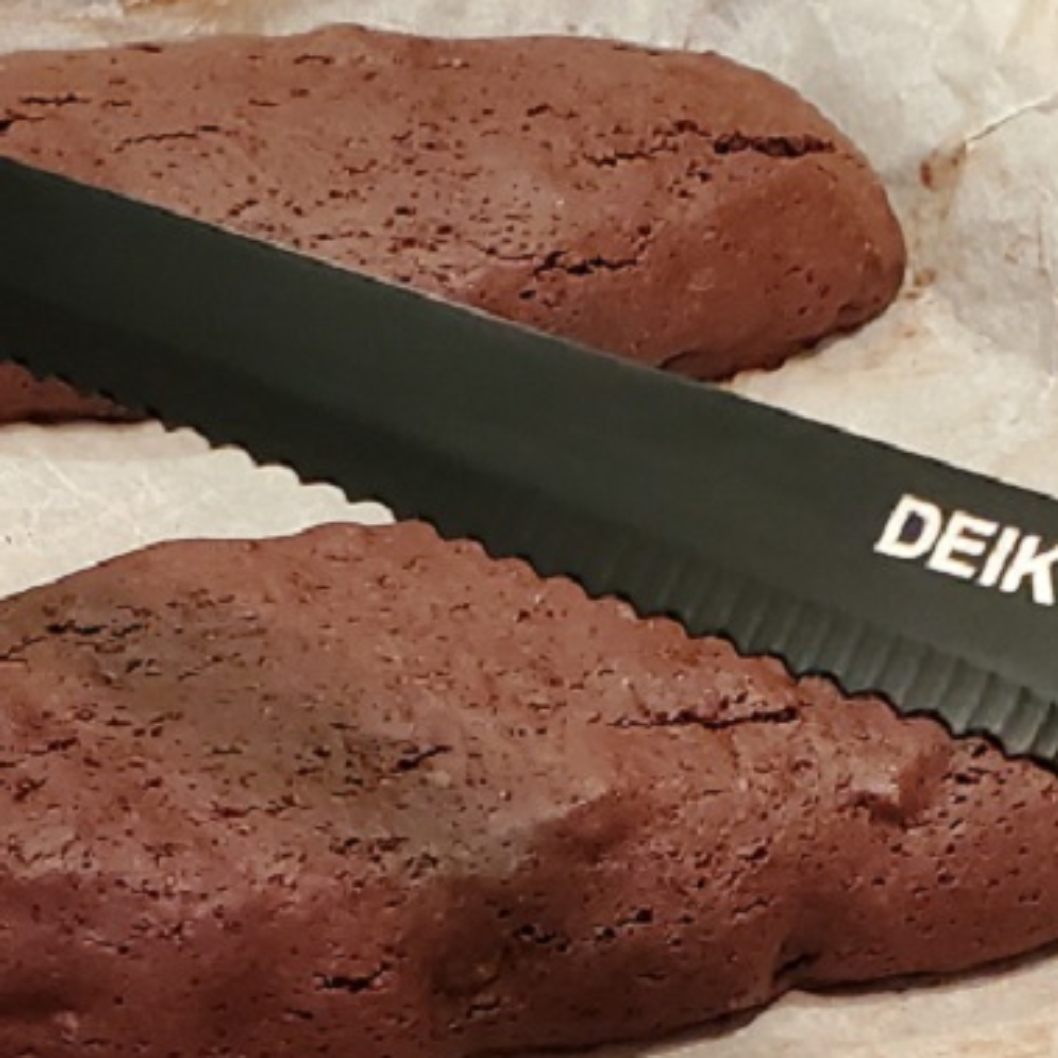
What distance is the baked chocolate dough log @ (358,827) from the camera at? Somewhere near 57.0cm.
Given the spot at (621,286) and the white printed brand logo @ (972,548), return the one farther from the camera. My answer is the spot at (621,286).
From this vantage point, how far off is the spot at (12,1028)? Roughly 56.7cm.
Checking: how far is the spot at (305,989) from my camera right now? I'd estimate 56.8cm.
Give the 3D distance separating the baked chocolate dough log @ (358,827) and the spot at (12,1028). About 5.9cm, straight-line.
